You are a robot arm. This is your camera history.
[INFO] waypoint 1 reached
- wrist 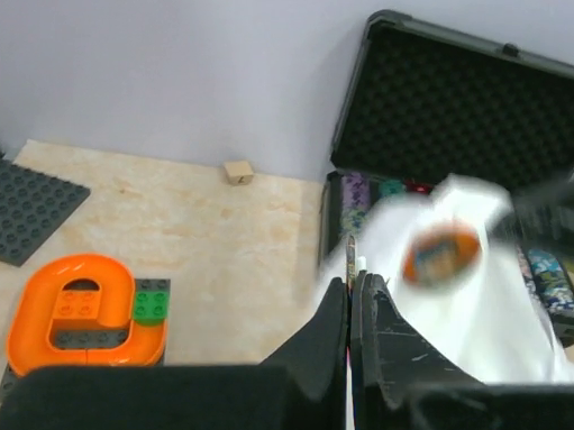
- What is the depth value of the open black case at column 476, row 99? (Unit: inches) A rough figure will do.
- roughly 22in
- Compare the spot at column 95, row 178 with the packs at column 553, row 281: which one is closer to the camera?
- the packs at column 553, row 281
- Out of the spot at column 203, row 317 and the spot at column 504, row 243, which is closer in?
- the spot at column 504, row 243
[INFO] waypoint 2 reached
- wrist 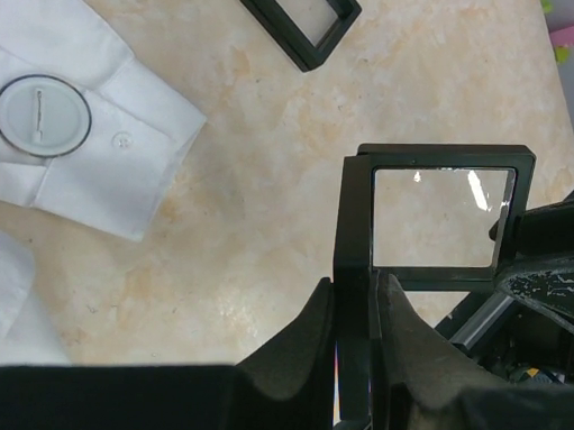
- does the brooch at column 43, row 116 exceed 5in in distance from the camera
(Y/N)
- Y
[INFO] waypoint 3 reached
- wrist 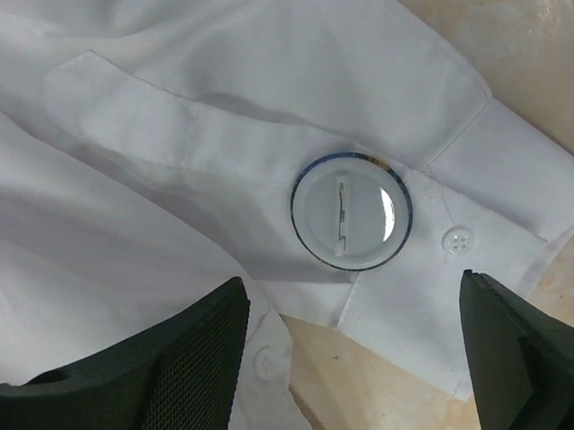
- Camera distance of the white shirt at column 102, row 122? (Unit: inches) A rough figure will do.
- roughly 7in
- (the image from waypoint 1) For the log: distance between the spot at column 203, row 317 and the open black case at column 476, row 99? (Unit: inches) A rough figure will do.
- roughly 16in
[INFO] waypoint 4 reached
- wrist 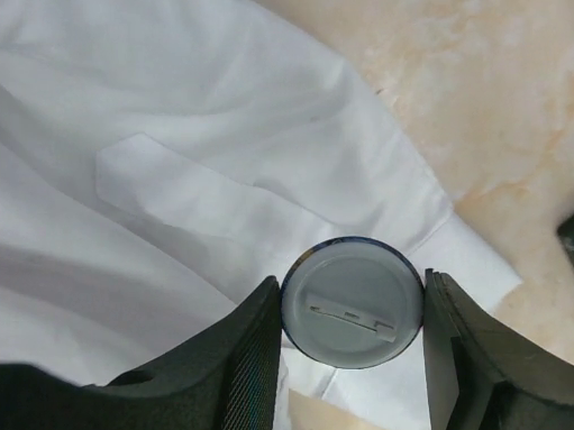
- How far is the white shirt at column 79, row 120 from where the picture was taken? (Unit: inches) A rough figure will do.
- roughly 7in
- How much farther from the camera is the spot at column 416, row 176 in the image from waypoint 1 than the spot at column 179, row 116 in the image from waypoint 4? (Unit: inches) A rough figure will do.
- 19in
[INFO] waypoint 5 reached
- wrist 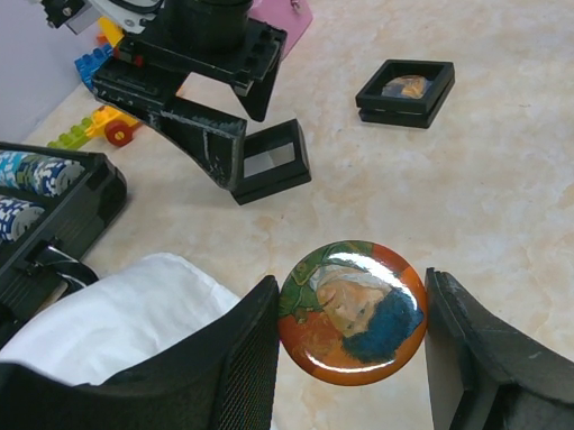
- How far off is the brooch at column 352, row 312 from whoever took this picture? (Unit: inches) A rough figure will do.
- roughly 5in
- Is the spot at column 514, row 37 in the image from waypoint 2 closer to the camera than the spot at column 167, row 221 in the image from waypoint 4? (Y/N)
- N
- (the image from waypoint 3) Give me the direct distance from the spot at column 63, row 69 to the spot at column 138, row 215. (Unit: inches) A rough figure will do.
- roughly 2in
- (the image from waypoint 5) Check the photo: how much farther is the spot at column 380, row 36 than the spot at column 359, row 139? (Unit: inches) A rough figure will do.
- roughly 4in
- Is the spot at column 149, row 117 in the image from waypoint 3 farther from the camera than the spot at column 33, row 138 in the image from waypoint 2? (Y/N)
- N
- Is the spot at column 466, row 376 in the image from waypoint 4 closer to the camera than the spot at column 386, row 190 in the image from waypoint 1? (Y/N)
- Y
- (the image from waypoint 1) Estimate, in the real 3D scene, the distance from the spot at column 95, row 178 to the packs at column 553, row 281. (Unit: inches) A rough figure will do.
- roughly 23in
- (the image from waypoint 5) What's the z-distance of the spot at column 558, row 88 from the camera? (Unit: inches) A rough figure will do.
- roughly 15in
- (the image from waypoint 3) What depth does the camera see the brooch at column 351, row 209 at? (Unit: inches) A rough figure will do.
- roughly 7in
